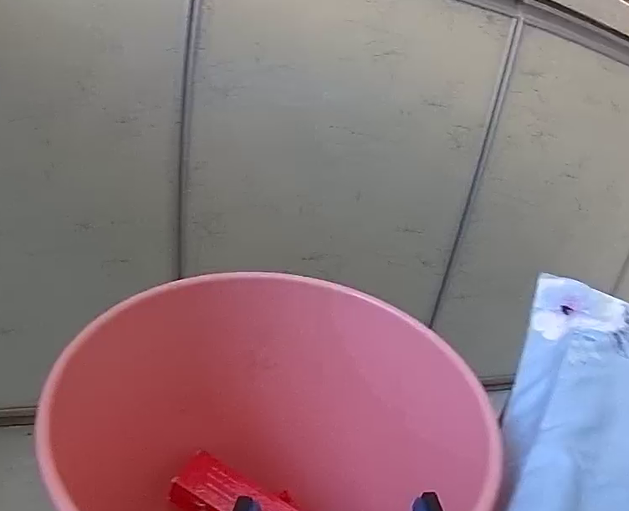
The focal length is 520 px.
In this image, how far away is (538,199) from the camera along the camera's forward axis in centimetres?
74.2

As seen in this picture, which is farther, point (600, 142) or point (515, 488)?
point (600, 142)

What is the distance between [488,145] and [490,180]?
54 millimetres

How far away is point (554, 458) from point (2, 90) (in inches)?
24.59

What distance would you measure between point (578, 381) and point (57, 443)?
0.293m

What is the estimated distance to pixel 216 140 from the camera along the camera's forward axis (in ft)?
1.963

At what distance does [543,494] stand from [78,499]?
21.3 centimetres

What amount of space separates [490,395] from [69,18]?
937 millimetres

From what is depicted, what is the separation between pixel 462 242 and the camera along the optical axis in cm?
75.5

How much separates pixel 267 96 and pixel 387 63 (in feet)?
0.485

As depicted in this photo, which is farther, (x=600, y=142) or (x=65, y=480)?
(x=600, y=142)

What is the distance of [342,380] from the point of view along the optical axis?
1.109 ft

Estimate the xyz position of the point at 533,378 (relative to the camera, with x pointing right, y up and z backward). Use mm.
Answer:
(143, -76, -309)

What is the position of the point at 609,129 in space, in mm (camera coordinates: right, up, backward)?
(448, 223, -701)

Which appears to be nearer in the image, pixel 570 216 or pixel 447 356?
pixel 447 356

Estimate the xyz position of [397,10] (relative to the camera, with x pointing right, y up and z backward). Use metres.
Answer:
(0.092, 0.299, -0.565)

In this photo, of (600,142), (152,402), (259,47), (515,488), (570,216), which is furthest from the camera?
(570,216)

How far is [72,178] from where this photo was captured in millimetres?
572

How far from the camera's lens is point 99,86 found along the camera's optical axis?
20.87 inches

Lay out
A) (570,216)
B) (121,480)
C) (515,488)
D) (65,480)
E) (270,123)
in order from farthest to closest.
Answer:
1. (570,216)
2. (270,123)
3. (121,480)
4. (515,488)
5. (65,480)

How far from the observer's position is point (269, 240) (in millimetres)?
683

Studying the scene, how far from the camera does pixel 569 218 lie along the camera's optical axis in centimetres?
77.5

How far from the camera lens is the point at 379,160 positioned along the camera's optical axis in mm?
660
